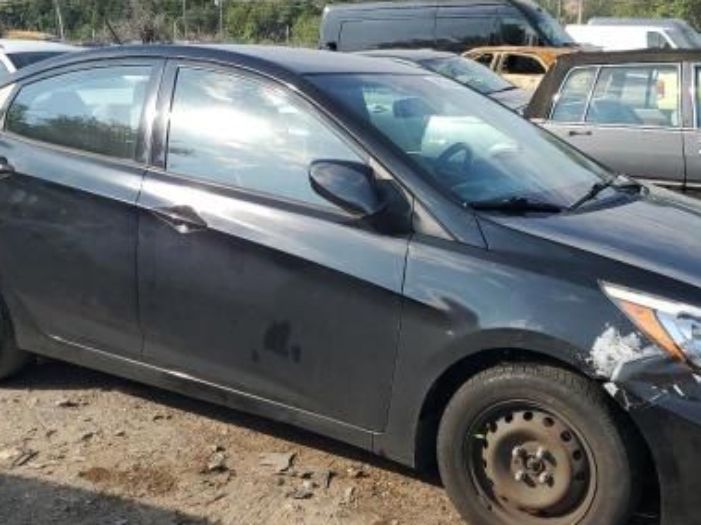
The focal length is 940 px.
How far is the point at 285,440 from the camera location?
4080 mm

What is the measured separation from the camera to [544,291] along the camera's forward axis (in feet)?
9.95

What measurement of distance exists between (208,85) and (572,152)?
1741 mm

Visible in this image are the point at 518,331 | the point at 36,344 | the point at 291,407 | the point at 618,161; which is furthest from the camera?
the point at 618,161

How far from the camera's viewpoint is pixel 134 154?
13.0ft

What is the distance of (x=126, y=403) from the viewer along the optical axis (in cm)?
447

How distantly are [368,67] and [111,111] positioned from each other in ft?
3.73

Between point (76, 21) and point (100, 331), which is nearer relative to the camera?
point (100, 331)

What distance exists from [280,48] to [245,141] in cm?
69

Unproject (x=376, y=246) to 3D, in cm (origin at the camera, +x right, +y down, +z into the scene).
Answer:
(9, -5, 331)

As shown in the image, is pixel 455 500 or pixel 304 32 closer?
pixel 455 500

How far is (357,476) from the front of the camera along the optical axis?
12.4 feet

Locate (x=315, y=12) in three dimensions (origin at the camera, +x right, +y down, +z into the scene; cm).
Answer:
(-144, -1028, 3875)

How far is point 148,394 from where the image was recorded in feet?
15.0

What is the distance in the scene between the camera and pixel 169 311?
3785 mm

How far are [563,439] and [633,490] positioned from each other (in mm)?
267

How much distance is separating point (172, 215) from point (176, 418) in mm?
1078

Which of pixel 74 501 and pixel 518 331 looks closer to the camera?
pixel 518 331

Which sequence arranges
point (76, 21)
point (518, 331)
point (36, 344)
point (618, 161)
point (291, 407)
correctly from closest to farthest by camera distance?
1. point (518, 331)
2. point (291, 407)
3. point (36, 344)
4. point (618, 161)
5. point (76, 21)

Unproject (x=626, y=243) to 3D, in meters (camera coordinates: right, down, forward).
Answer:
(0.96, -0.07, 3.25)

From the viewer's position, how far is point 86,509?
3.51 metres

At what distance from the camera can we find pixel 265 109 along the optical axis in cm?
372

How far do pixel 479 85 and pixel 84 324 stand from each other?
28.2 feet
